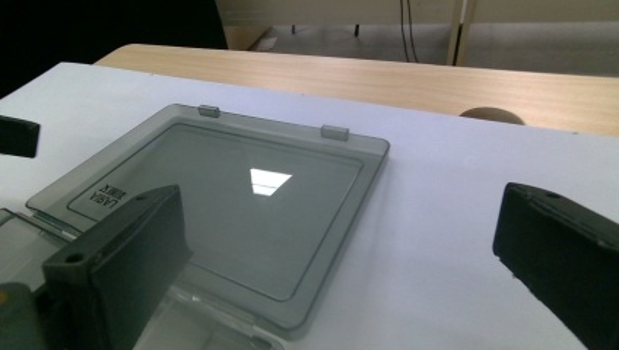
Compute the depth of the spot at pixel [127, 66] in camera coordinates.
44.4 cm

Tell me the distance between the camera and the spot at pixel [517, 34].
152.7 cm

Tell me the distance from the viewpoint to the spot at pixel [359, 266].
16.7 cm

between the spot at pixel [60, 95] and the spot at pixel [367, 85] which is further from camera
The spot at pixel [60, 95]

